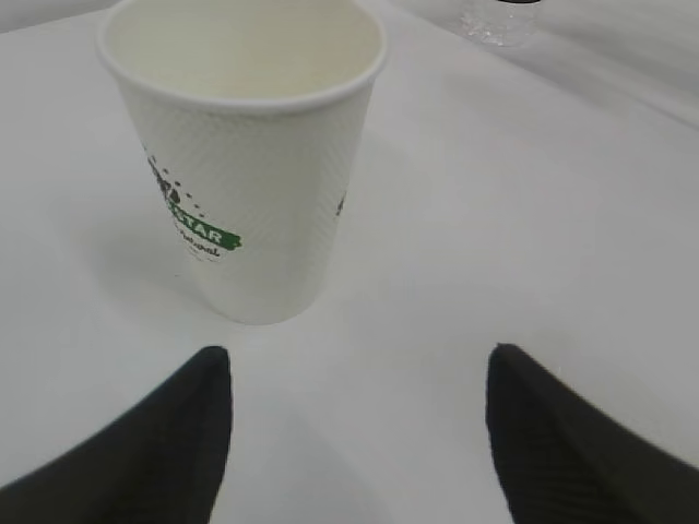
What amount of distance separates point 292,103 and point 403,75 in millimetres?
270

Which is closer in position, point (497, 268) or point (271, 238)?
point (271, 238)

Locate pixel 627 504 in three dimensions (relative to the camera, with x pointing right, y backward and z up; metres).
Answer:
(0.034, -0.066, -0.032)

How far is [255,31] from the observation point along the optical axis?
0.680ft

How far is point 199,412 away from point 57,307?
16.2 centimetres

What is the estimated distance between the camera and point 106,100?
33.8 centimetres

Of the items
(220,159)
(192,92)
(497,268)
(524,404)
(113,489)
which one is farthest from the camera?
(497,268)

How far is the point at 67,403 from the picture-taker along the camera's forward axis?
0.198 m

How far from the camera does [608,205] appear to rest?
30.7 cm

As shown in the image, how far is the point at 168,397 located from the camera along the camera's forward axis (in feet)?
0.301

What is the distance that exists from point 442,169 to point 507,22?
0.662ft

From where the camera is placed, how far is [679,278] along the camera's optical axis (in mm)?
271

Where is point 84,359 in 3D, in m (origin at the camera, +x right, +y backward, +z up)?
(-0.103, -0.211, -0.045)

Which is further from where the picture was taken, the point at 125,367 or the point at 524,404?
the point at 125,367

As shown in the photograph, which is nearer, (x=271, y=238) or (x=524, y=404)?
(x=524, y=404)

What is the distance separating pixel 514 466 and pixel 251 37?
0.578ft

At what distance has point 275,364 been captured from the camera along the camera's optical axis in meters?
0.217

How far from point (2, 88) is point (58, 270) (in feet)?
0.555

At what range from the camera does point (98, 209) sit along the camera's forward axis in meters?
0.271

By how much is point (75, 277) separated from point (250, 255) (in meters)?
0.097

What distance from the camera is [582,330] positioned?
24.2cm

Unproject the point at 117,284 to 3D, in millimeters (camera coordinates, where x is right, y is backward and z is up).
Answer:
(-102, -238, -18)

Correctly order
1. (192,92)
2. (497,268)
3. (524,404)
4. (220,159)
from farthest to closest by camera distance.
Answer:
(497,268) > (192,92) > (220,159) > (524,404)
